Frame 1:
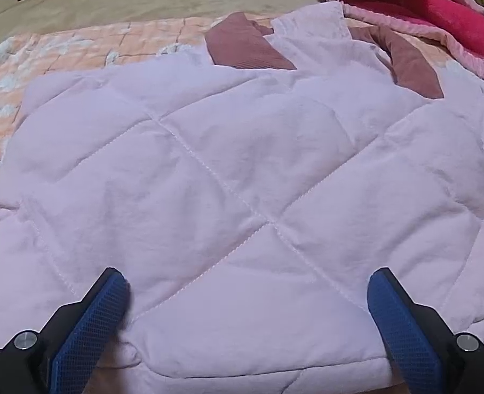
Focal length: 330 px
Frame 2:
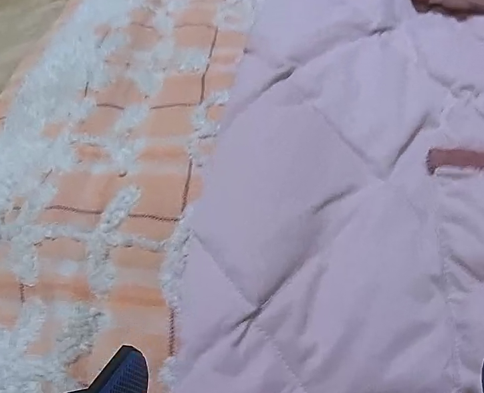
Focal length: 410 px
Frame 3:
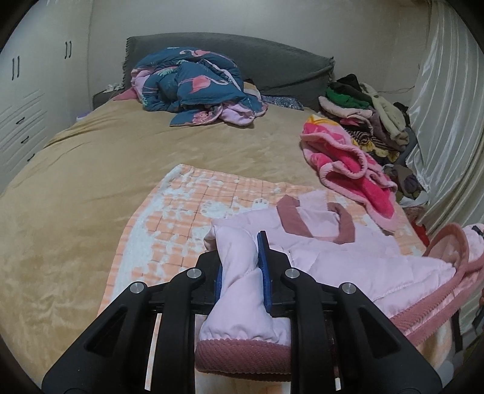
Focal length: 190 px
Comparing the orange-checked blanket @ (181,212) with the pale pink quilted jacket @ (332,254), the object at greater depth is the orange-checked blanket.
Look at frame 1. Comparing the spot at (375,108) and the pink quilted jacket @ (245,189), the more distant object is the spot at (375,108).
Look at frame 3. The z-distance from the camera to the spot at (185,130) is 0.845 meters.
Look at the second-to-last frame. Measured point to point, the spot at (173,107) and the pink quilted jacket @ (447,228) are 0.155 meters apart.
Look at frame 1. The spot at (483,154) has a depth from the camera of 0.149 meters.
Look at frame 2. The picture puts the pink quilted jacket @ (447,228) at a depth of 0.142 meters.
